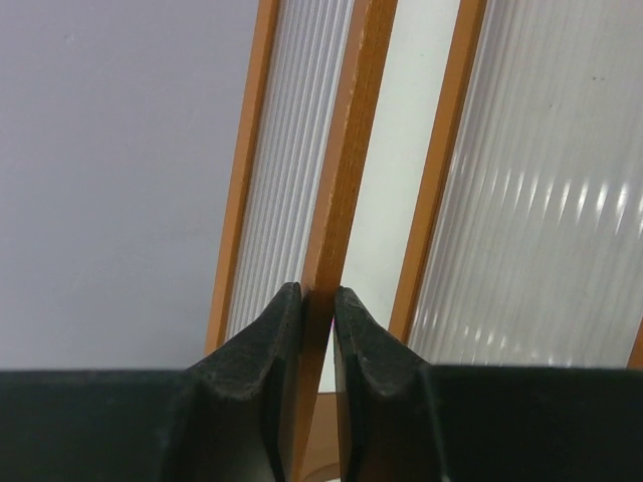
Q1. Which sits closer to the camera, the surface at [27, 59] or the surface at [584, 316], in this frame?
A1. the surface at [584, 316]

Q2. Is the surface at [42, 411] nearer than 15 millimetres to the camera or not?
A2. no

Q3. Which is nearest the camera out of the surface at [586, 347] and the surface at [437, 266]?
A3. the surface at [586, 347]

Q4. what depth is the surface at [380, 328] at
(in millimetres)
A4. approx. 102 millimetres

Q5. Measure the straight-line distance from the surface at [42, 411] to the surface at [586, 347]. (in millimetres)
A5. approx. 245 millimetres

